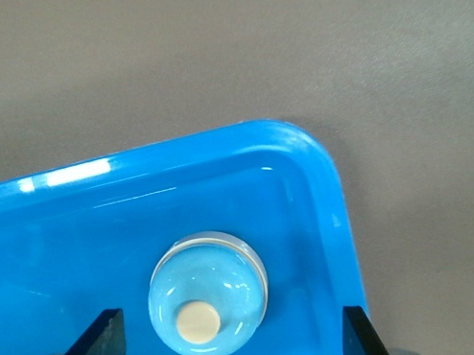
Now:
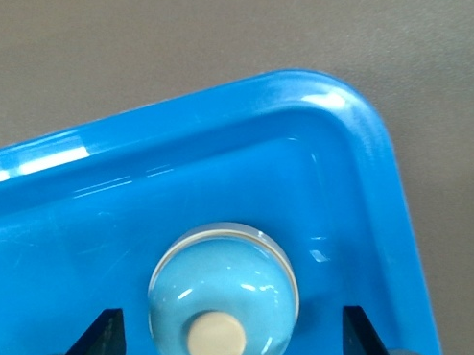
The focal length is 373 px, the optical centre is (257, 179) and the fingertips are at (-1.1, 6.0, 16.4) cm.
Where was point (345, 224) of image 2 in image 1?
[304, 238]
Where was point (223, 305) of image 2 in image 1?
[205, 297]
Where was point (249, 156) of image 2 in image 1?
[236, 180]
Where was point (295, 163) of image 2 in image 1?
[271, 187]
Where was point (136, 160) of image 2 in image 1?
[145, 182]
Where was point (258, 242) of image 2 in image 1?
[237, 249]
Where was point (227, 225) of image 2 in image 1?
[214, 235]
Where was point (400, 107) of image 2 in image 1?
[358, 145]
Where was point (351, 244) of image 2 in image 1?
[308, 252]
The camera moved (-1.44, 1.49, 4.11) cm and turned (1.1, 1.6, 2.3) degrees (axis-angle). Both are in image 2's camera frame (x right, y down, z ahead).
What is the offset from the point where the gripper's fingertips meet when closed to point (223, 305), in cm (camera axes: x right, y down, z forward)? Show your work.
Match in image 1: (205, 297)
Lens distortion: small
Corrected for the turn = (205, 297) rotated by (-1.1, -1.6, -2.3) degrees = (199, 308)
Shift in x = 199 - 223 = -24 px
Pixels from centre = 199 - 257 = -58 px
Depth = (focal length * move right - pixels from centre * move ahead) / shift = (373 * (-1.44) - (-58) * 4.11) / (-24) = (-537.12 - (-238.38)) / (-24) = -298.74 / (-24) = 12.4 cm
Right of the camera = (x - centre x) * depth / focal length = (223 - 257) * 12.4 / 373 = -1.1 cm
Down from the camera = (y - centre y) * depth / focal length = (305 - 179) * 12.4 / 373 = 4.2 cm
From the fingertips = (right, down, depth) - fingertips = (-1.1, 4.2, 12.4) - (-1.1, 6.0, 16.4) = (0.0, -1.8, -4.0) cm
Is that point where the fingertips would close? no
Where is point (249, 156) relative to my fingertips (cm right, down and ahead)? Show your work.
Match in image 1: (236, 180)
Lens distortion: small
Corrected for the turn = (236, 180) rotated by (-1.1, -1.6, -2.3) degrees = (226, 188)
Shift in y = 188 - 156 = 32 px
Pixels from centre = 188 - 179 = 9 px
Depth = (focal length * move down - pixels from centre * move ahead) / shift = (373 * 1.49 - 9 * 4.11) / 32 = (555.77 - 36.99) / 32 = 518.78 / 32 = 16.2 cm
Right of the camera = (x - centre x) * depth / focal length = (249 - 257) * 16.2 / 373 = -0.3 cm
Down from the camera = (y - centre y) * depth / focal length = (156 - 179) * 16.2 / 373 = -1.0 cm
From the fingertips = (right, down, depth) - fingertips = (-0.3, -1.0, 16.2) - (-1.1, 6.0, 16.4) = (0.8, -7.0, -0.2) cm
Is that point where the fingertips would close? no
